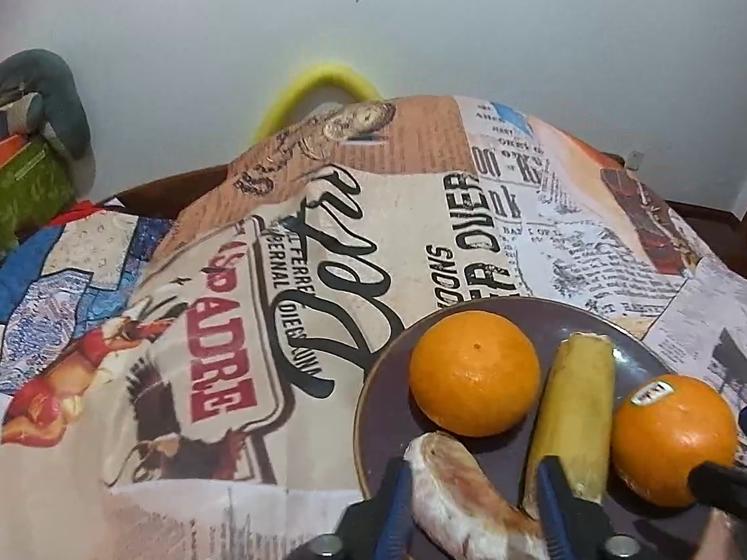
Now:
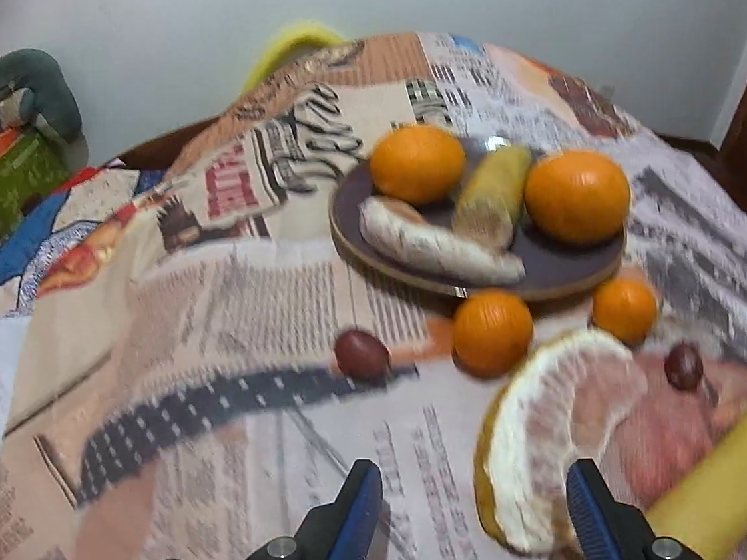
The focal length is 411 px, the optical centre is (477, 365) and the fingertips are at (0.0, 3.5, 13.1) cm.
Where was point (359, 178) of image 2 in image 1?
[393, 378]
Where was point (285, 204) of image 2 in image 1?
[292, 411]
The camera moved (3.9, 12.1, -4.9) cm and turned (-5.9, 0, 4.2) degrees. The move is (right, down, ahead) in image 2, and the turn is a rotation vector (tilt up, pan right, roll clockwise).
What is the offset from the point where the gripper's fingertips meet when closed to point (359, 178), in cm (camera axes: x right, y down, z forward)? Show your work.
In image 1: (393, 378)
Lens distortion: too large to triangulate
Depth by eye ≈ 25.8 cm
Right of the camera ≈ -8.2 cm
Down from the camera ≈ -13.1 cm
Offset = (right, down, depth) - fingertips = (-8.2, -13.1, 25.8) - (0.0, 3.5, 13.1) = (-8.2, -16.6, 12.7) cm
Between the fingers? no
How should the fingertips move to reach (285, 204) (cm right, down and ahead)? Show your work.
In image 1: (292, 411)
Lens distortion: too large to triangulate
Depth by eye ≈ 24.3 cm
Right of the camera ≈ -13.1 cm
Down from the camera ≈ -11.0 cm
Offset = (right, down, depth) - fingertips = (-13.1, -11.0, 24.3) - (0.0, 3.5, 13.1) = (-13.1, -14.5, 11.2) cm
Between the fingers? no
